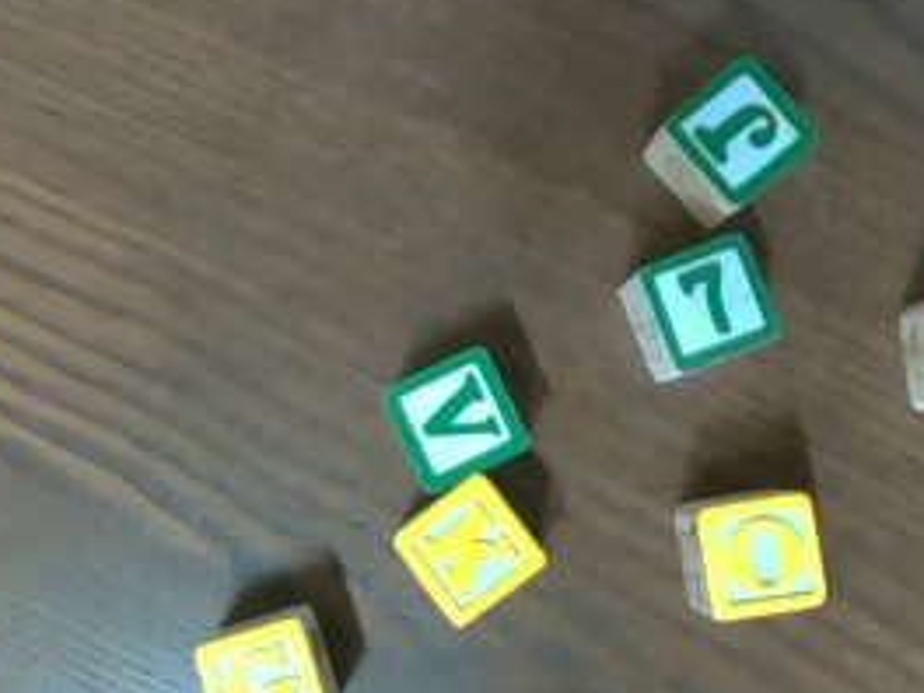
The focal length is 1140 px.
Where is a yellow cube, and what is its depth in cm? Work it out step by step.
Position in the image: (474, 558)
Opposite edges: (435, 505), (504, 597)
Size in pixels = √((504 - 435)² + (597 - 505)²) = 115 px
Physical size ≈ 3.0 cm
Distance from the camera = focal length × physical size / size in pixels = 1140 × 3.0 / 115 = 29.7 cm
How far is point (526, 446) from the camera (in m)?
0.298
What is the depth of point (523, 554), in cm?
29.9
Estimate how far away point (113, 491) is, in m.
0.337
